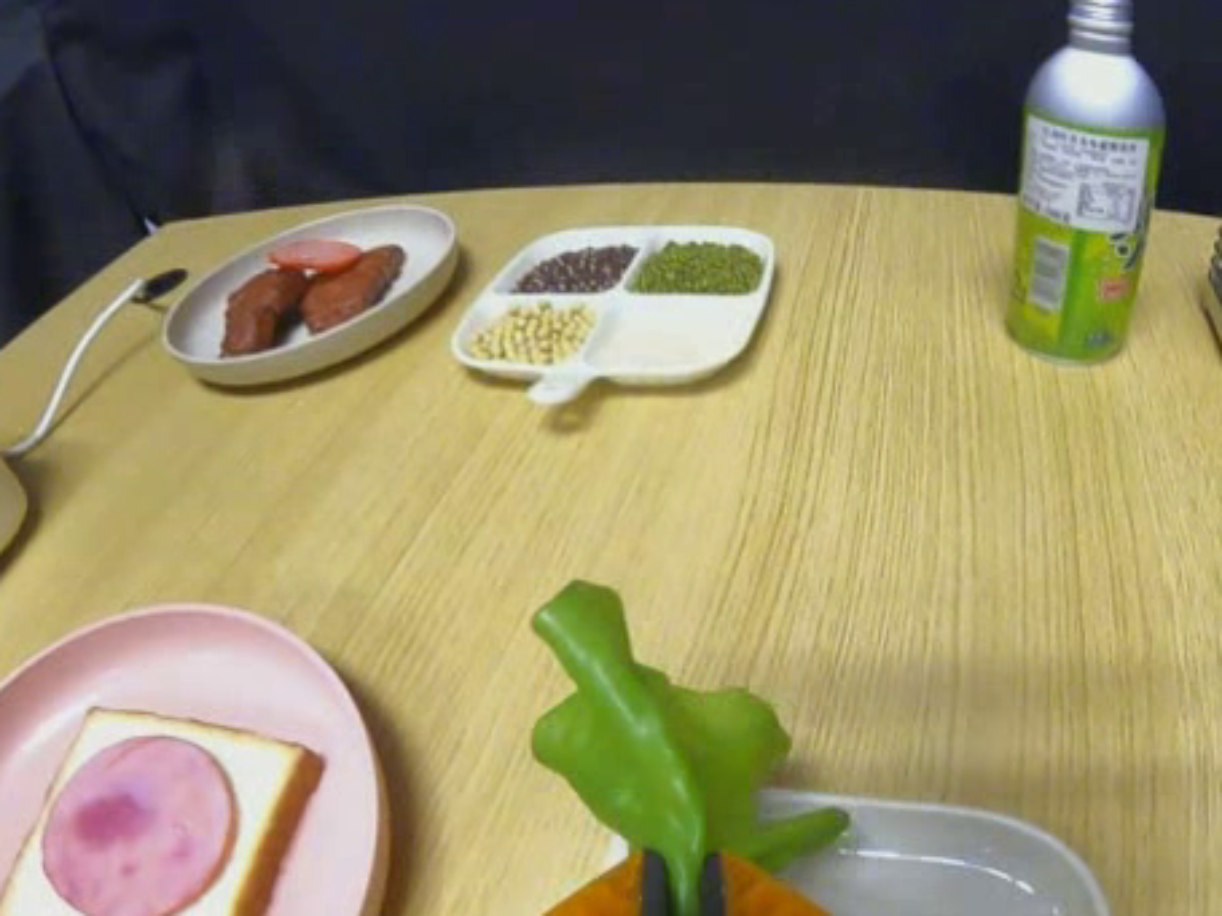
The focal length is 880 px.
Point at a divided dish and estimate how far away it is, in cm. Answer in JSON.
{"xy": [691, 342], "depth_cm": 41.6}
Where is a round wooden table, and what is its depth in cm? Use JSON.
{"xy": [1040, 578], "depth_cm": 30.2}
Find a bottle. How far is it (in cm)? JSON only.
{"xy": [1086, 189], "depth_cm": 31.7}
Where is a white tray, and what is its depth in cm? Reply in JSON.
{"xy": [1000, 914], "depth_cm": 20.0}
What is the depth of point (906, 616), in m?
0.298
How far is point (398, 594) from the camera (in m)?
0.334
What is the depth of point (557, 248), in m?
0.510
